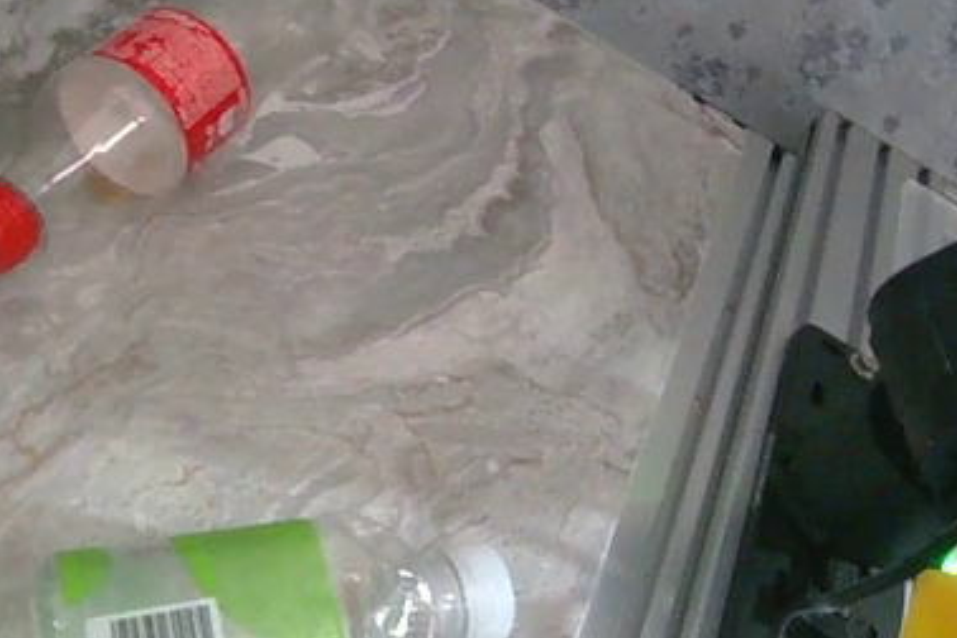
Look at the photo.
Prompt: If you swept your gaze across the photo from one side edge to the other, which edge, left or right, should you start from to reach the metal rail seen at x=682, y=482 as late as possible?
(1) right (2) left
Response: 2

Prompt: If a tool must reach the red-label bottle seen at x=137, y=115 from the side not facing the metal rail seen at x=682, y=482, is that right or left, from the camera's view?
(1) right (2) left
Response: 2

